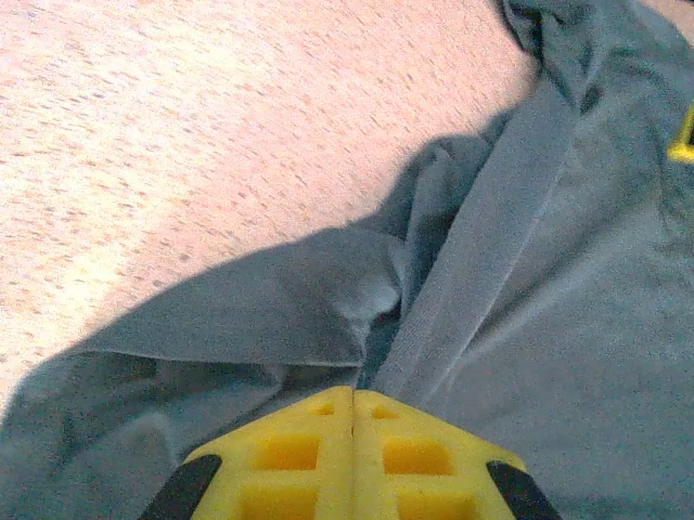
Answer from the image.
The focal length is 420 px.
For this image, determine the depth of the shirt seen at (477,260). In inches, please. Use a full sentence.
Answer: The shirt seen at (477,260) is at a depth of 9.7 inches.
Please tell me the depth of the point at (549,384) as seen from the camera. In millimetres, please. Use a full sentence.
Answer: From where the picture was taken, the point at (549,384) is about 246 millimetres away.
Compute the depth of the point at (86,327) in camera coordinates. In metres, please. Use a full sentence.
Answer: The point at (86,327) lies at roughly 0.193 metres from the camera.
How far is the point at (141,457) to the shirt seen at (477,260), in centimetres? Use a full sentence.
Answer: The distance from the point at (141,457) to the shirt seen at (477,260) is 19.5 centimetres.
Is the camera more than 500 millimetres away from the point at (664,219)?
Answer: no
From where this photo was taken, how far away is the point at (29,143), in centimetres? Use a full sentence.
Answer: The camera is separated from the point at (29,143) by 21.9 centimetres.
